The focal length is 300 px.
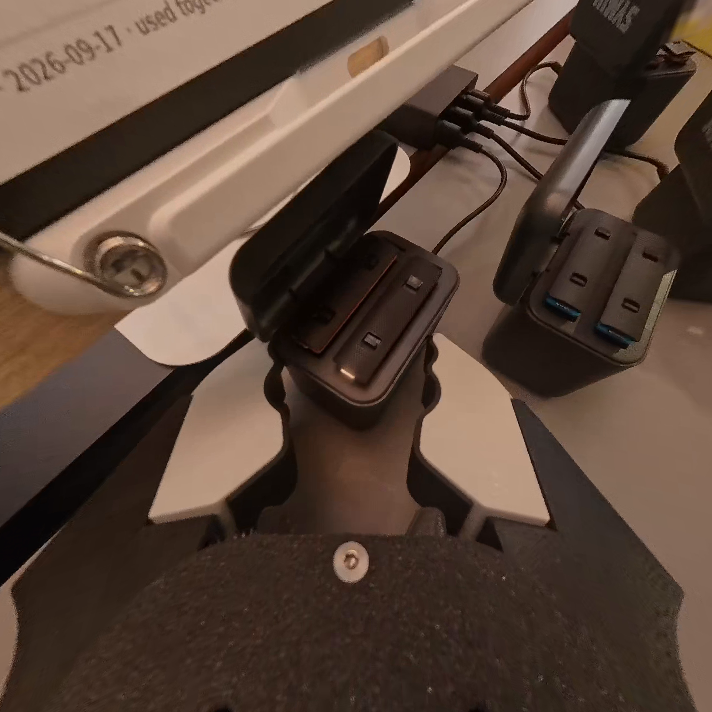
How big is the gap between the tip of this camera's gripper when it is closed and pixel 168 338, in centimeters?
10.2

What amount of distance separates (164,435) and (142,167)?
0.060 meters

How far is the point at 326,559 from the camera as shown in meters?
0.049

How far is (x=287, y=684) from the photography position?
38 millimetres

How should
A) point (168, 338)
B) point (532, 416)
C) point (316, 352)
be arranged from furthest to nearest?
point (168, 338) → point (316, 352) → point (532, 416)

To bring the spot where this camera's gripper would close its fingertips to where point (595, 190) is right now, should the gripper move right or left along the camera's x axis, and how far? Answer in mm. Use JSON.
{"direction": "right", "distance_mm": 175}

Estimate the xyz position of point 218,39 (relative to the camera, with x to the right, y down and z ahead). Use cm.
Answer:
(-2.8, -6.5, 6.2)

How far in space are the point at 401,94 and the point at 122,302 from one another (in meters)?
0.086

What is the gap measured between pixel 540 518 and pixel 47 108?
0.115 metres

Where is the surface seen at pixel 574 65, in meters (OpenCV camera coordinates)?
(0.163, -0.218, 0.223)

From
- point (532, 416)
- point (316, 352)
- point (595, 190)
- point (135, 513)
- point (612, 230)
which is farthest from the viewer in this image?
point (595, 190)

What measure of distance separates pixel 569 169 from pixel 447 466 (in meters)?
0.098

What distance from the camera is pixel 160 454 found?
0.071 m

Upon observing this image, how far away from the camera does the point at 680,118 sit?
25.5 centimetres

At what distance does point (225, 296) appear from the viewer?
17.3 centimetres

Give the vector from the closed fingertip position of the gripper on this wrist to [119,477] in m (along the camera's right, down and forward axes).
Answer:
(-0.050, 0.036, -0.078)

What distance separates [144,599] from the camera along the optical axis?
0.044 m

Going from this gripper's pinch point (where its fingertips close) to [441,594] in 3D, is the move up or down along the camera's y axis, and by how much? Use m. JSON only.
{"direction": "down", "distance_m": 0.046}

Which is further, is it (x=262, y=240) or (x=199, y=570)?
(x=262, y=240)

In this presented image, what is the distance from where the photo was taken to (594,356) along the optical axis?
11.4cm

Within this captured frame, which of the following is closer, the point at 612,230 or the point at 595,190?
the point at 612,230

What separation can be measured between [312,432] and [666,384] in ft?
0.619

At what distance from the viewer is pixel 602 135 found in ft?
0.327

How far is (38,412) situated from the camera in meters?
0.148

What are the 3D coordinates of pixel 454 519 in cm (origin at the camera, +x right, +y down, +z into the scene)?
(2.2, 3.7, 6.7)

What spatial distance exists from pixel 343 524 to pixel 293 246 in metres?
0.116
